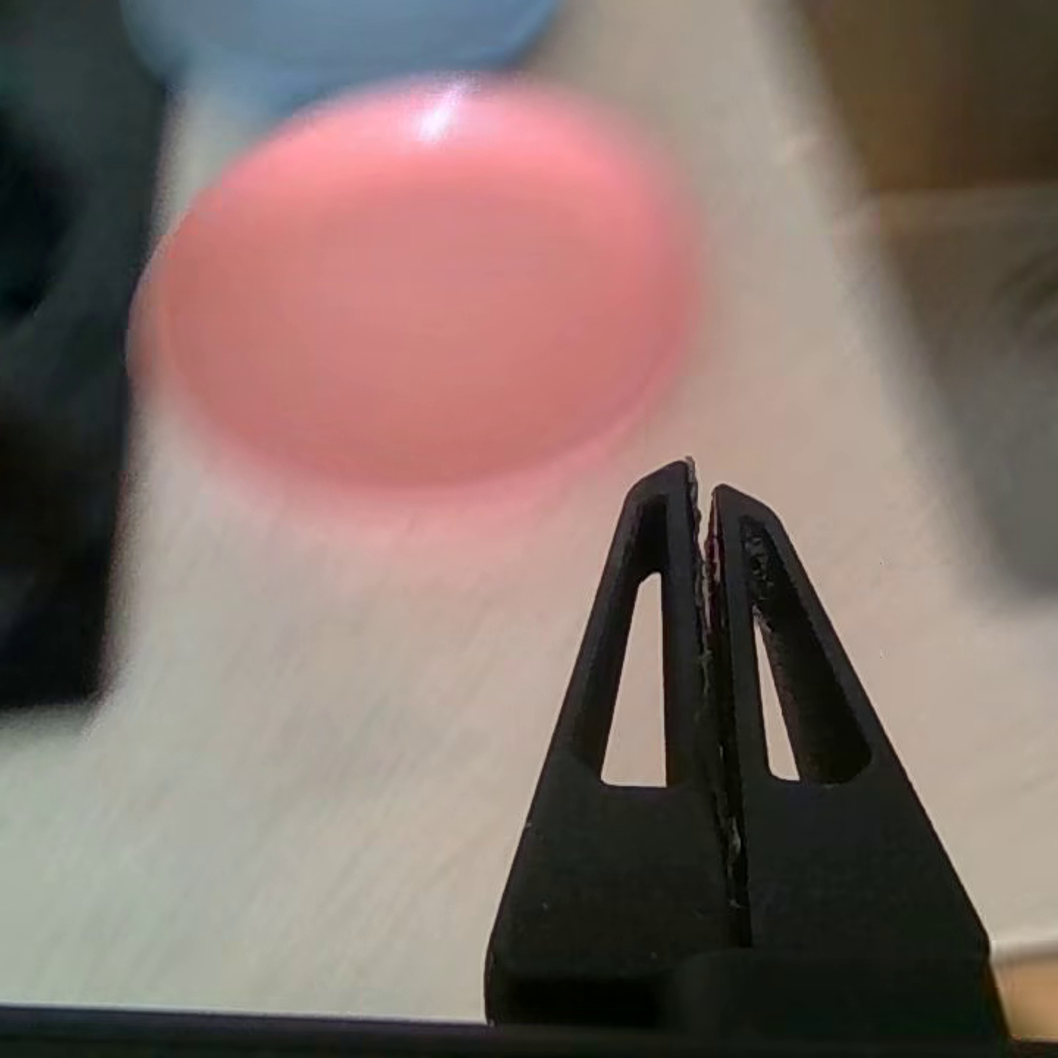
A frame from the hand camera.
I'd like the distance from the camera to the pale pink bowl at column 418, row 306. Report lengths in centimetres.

37.7 cm

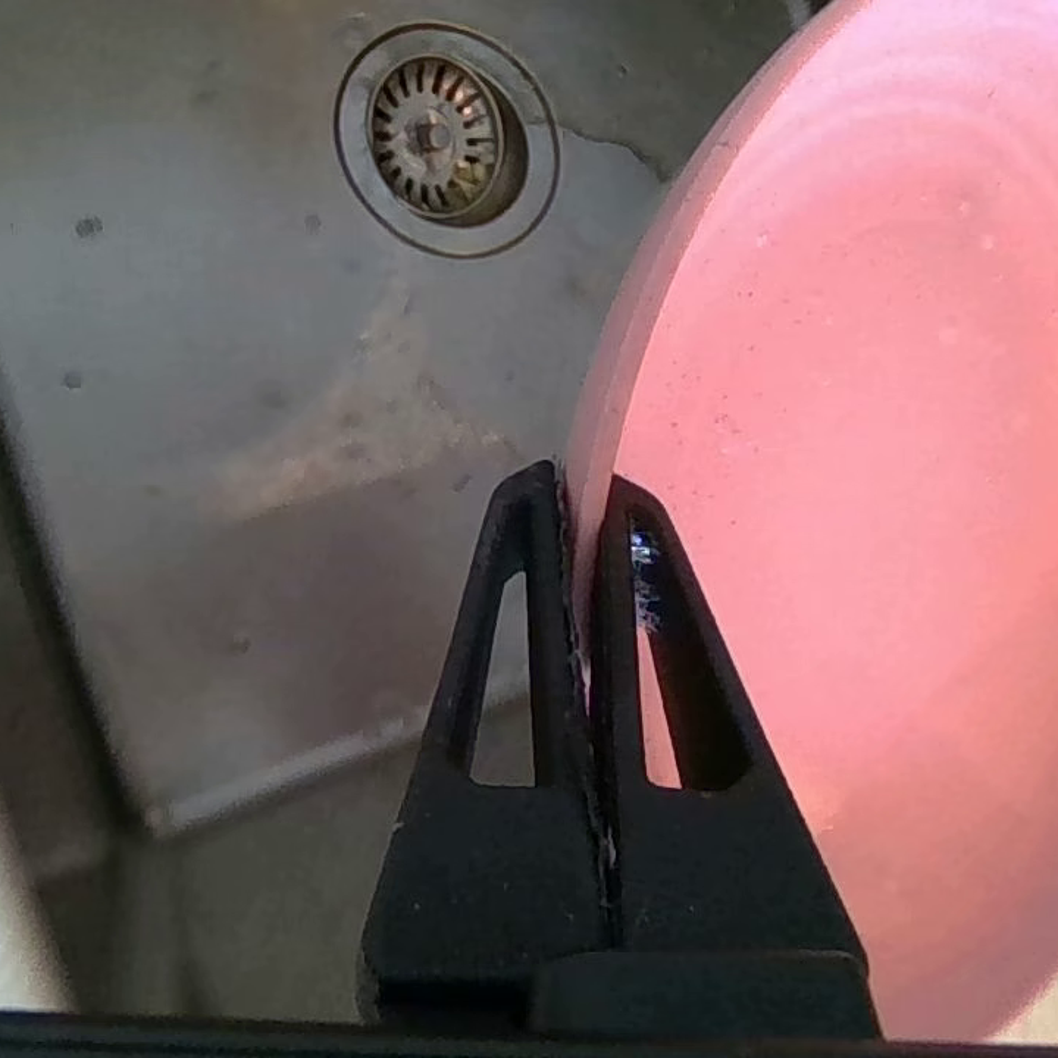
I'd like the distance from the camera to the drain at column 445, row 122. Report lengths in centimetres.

45.0 cm

